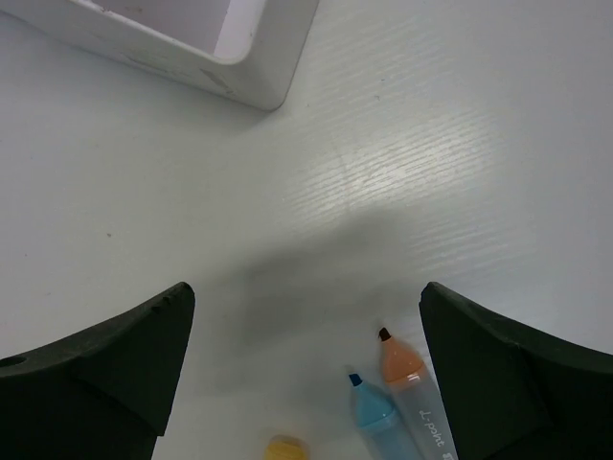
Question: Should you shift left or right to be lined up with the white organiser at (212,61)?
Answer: left

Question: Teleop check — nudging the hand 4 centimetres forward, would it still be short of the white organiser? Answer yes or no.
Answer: yes

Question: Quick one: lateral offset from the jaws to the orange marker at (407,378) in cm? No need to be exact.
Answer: right 5 centimetres

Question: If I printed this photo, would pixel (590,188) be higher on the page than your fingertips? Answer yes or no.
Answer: yes

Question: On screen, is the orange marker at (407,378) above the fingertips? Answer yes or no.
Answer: no

